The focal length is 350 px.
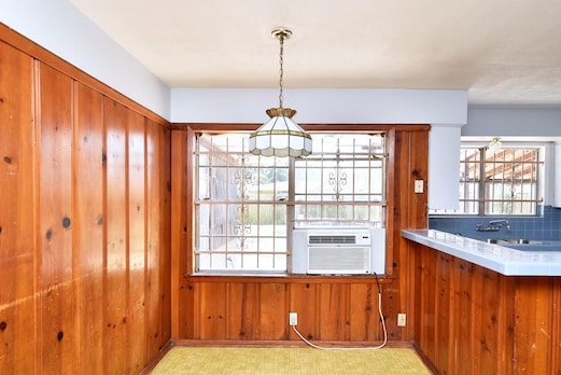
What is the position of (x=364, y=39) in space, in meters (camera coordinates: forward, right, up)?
(2.20, 0.53, 0.92)

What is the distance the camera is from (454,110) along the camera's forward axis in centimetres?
319

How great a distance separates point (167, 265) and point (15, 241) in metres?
1.76

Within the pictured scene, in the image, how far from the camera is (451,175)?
324cm

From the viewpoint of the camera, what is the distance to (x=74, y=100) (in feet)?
6.37

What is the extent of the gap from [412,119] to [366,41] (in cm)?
124

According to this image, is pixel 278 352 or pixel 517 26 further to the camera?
pixel 278 352

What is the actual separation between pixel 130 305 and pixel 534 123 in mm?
4300

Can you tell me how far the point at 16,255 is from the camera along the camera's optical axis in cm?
152

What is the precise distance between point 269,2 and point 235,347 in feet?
9.10

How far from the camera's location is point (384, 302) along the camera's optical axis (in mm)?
3164

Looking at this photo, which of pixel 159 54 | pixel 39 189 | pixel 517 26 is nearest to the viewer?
pixel 39 189

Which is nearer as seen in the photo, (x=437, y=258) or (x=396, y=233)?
(x=437, y=258)

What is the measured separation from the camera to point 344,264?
3195 mm

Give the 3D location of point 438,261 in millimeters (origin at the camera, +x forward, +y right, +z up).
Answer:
(2642, 1239, -578)

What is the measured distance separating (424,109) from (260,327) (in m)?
2.54

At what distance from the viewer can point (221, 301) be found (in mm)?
3248

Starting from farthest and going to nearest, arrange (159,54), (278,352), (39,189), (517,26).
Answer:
1. (278,352)
2. (159,54)
3. (517,26)
4. (39,189)

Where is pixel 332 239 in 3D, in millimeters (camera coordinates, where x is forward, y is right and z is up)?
(3202, 485, -489)

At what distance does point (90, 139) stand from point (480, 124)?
12.1 feet

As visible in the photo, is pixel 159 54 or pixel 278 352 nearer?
pixel 159 54

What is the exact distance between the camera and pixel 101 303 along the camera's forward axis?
2.14 meters

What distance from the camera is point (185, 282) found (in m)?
3.28
